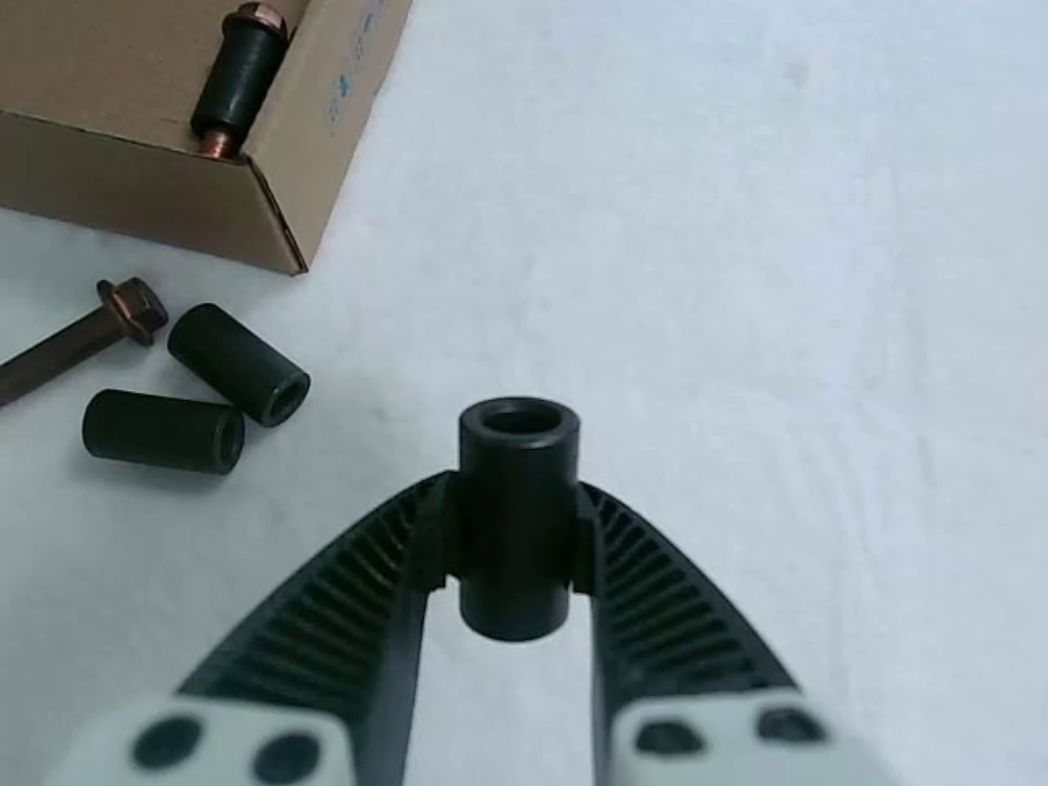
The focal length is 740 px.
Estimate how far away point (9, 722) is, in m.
0.178
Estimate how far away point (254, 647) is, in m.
0.089
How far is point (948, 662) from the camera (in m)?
0.189
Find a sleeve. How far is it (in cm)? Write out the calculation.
Location: (519, 477)
Edge pixels: (524, 397), (524, 641)
Apparent span = 641 - 397 = 244 px
True span ≈ 4.3 cm
Depth = focal length · true span / apparent span = 740 · 4.3 / 244 = 13.0 cm
